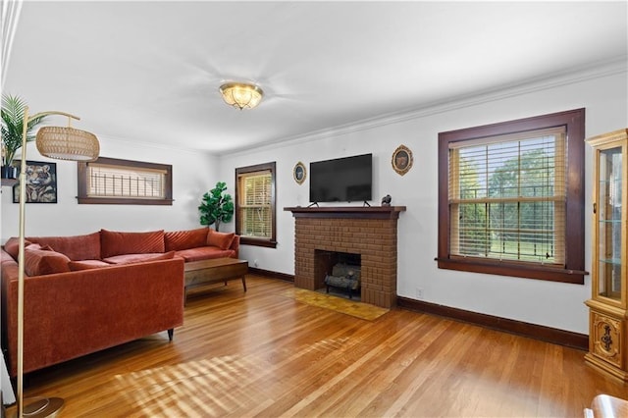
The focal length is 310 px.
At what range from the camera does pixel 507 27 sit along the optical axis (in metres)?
2.10

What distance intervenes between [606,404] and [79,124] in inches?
222

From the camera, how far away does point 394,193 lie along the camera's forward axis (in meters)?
4.00

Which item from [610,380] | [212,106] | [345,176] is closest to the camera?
[610,380]

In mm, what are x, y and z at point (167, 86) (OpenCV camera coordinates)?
(-1443, -1202, 3064)

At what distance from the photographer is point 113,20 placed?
6.57ft

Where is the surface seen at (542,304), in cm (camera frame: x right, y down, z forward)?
(215, 90, 294)

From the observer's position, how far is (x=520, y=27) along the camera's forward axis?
2.10 m

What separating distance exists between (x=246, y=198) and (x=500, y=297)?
4.56m

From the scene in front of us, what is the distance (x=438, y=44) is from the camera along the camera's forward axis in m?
2.30

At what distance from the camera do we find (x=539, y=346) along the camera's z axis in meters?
2.78

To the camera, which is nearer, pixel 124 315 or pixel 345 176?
pixel 124 315

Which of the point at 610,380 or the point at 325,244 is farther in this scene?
the point at 325,244

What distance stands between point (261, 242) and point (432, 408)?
4235mm

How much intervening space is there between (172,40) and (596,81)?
348 cm

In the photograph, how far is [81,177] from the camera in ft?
16.2

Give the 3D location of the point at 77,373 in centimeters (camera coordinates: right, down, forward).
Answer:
(-175, 122, 230)

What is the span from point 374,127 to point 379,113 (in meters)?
0.29

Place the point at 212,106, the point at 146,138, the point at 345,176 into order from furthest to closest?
the point at 146,138 > the point at 345,176 > the point at 212,106

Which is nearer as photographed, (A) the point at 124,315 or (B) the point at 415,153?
(A) the point at 124,315

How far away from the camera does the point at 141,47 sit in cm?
233

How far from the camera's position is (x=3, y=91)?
3.13 m

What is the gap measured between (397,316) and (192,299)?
2661 millimetres
